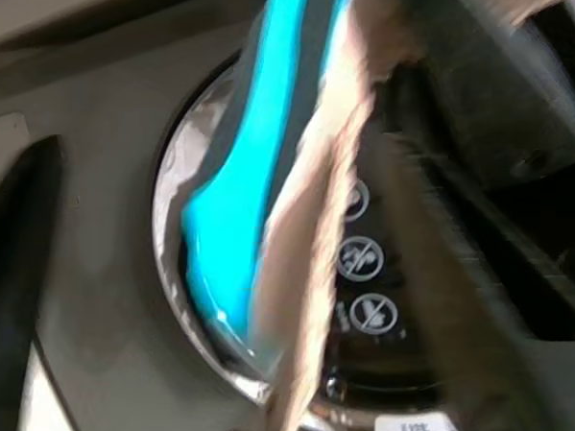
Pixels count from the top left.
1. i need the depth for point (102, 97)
About 0.761 meters from the camera.
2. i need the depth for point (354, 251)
About 0.713 meters from the camera.
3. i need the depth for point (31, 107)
About 0.799 meters from the camera.
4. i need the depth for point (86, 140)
About 0.792 meters from the camera.
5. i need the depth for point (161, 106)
About 0.739 meters from the camera.
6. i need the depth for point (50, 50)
About 0.778 meters from the camera.
